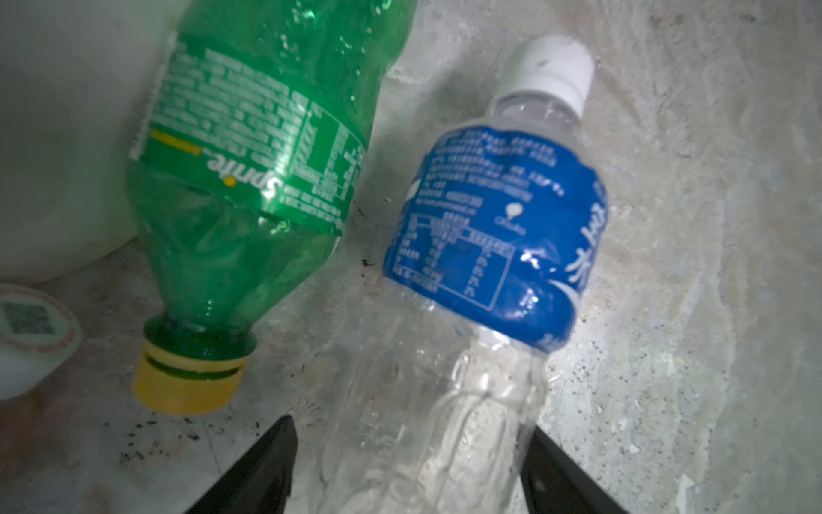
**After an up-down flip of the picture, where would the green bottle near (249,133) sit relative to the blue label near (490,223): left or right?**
left

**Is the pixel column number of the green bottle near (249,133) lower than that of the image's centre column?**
yes

